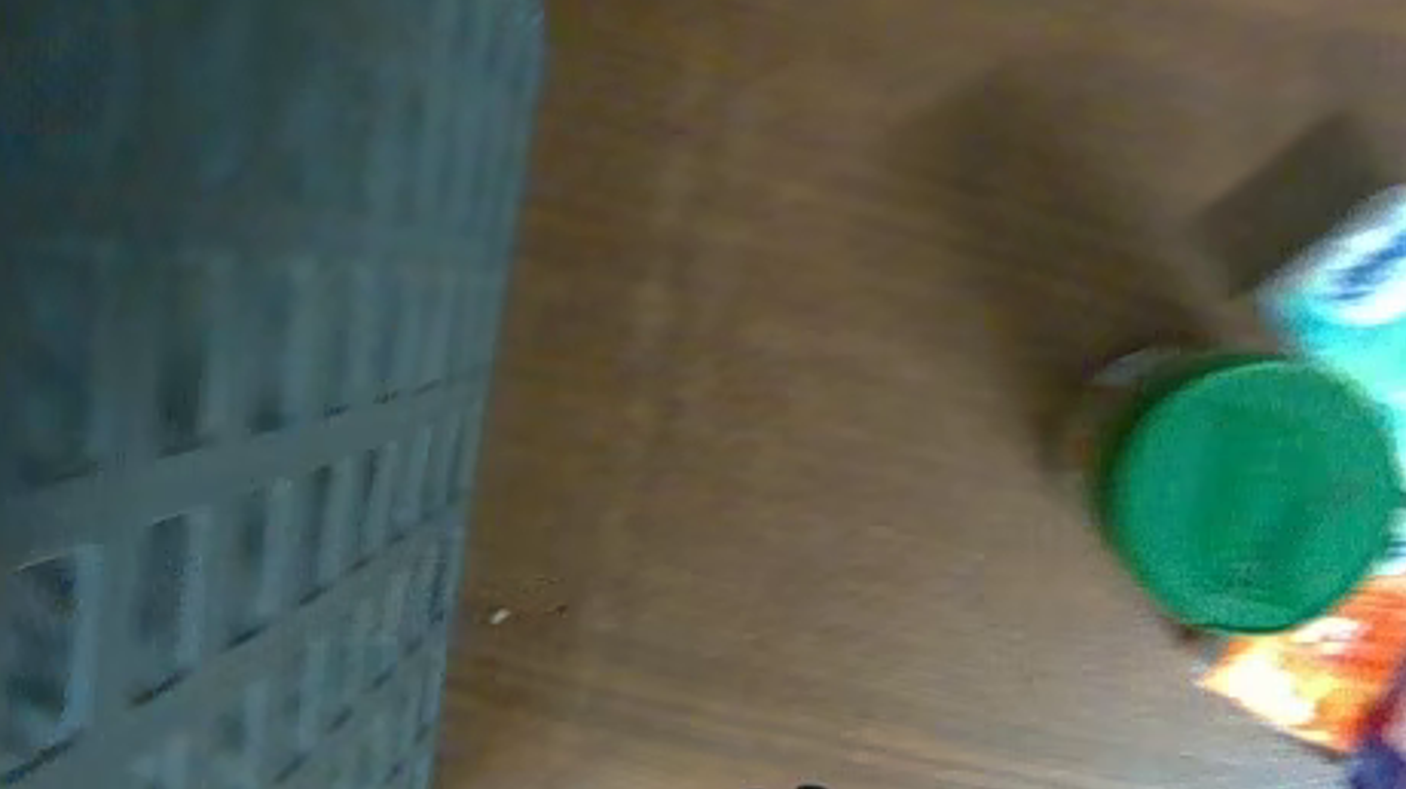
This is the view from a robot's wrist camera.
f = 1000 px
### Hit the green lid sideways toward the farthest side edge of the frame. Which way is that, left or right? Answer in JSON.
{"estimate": "left"}

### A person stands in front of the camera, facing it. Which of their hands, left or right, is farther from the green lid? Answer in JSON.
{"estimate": "right"}

